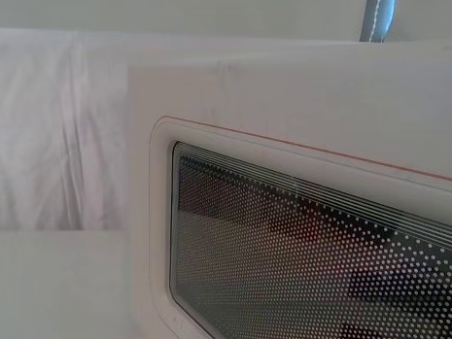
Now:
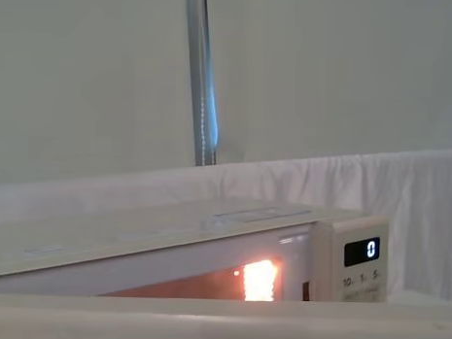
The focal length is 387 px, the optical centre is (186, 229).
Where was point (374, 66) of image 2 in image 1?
out of view
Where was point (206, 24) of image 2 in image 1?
out of view
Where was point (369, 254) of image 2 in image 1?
out of view
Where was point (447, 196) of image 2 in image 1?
out of view
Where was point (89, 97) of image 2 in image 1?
out of view
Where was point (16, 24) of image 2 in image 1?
out of view
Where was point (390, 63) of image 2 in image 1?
out of view
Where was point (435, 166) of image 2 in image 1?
out of view
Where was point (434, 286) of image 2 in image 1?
out of view
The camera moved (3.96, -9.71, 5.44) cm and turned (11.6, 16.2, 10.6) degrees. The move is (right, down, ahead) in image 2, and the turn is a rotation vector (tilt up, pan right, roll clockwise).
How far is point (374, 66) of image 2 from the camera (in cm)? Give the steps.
Same point in image 1: out of view, so can't triangulate
Depth by eye ≈ 114.3 cm
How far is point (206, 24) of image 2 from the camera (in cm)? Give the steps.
Same point in image 1: out of view, so can't triangulate
Depth by eye ≈ 92.4 cm
